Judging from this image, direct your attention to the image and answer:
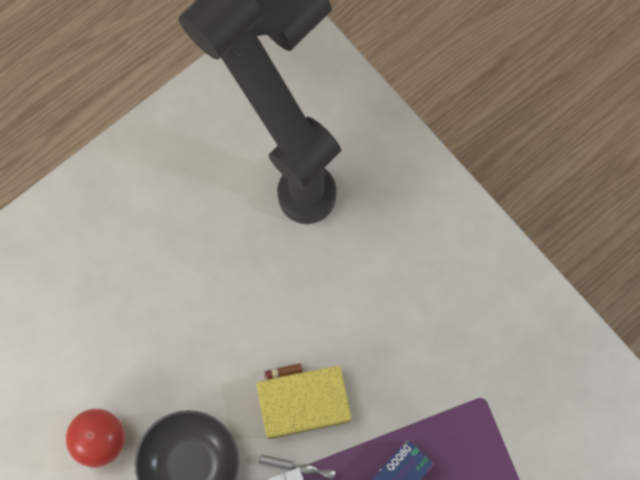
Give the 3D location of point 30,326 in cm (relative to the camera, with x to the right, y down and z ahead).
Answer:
(-38.7, 11.6, 159.1)

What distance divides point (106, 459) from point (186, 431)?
0.365ft

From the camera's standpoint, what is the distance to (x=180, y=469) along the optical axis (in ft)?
5.054

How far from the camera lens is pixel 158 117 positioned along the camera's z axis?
1663mm

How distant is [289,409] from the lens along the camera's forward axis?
1530 millimetres

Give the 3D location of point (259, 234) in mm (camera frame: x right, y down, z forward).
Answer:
(-82, -7, 1621)

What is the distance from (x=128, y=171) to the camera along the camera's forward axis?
64.72 inches

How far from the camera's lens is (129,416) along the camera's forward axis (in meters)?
1.562

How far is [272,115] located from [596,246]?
1.127 m

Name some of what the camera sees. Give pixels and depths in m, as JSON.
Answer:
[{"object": "battery", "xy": [283, 371], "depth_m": 1.561}, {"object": "sponge", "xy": [303, 402], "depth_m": 1.532}]

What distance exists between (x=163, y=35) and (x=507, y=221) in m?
1.053

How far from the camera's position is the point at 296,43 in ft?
4.430

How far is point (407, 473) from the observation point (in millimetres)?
1504

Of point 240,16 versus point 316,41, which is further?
point 316,41

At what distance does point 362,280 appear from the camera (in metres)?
1.605

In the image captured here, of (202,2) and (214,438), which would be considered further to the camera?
(214,438)

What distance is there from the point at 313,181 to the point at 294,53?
0.274 m

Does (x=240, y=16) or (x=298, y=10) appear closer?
(x=240, y=16)
